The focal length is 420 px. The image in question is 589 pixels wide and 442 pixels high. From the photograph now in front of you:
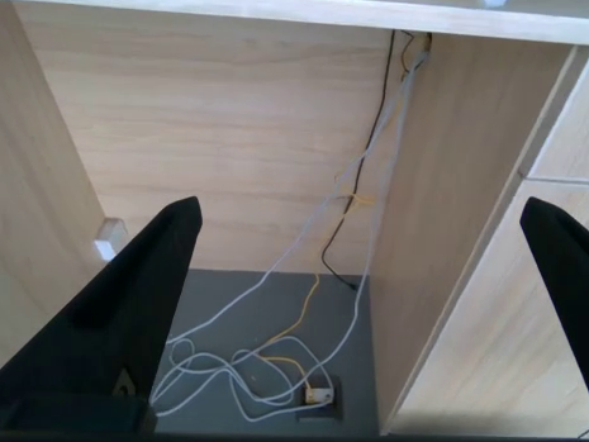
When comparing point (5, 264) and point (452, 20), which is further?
point (5, 264)

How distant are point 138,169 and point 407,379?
76.5cm

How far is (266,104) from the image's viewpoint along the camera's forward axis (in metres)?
0.897

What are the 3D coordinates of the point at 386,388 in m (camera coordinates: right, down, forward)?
(0.210, 0.378, 0.929)

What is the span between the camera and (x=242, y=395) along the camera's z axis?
1.053 m

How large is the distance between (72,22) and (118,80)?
0.393ft

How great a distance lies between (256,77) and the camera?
0.859m

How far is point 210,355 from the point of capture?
3.669 ft

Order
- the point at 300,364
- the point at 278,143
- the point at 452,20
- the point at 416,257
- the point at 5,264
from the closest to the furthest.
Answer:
the point at 452,20 < the point at 416,257 < the point at 5,264 < the point at 278,143 < the point at 300,364

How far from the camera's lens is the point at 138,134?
0.977 meters

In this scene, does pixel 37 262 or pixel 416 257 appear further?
pixel 37 262

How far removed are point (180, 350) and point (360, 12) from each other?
1030 mm

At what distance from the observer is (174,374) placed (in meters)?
1.093

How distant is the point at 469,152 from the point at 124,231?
946 mm

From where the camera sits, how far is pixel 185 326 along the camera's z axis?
1173 mm

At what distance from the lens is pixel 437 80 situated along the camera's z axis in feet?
2.199

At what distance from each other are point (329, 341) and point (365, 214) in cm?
35.5

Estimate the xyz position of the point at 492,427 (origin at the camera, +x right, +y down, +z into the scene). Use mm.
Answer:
(416, 435, 844)

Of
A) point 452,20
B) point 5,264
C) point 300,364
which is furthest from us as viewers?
point 300,364

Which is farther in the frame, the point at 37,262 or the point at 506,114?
the point at 37,262

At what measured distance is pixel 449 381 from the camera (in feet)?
2.285

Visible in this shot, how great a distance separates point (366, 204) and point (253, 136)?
32.6 centimetres

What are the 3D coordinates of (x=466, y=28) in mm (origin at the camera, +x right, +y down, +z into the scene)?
(122, -136, 290)
